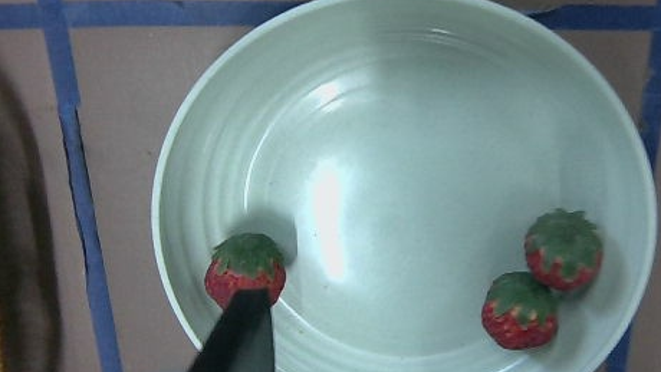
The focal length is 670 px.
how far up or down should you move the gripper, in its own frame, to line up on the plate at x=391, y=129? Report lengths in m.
up 0.022 m

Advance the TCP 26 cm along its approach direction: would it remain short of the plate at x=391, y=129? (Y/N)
N

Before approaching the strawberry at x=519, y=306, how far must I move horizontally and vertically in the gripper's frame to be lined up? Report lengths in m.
right 0.024 m; down 0.047 m

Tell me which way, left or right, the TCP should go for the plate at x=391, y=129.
left

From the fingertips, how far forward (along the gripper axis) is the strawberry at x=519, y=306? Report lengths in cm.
roughly 10.0 cm

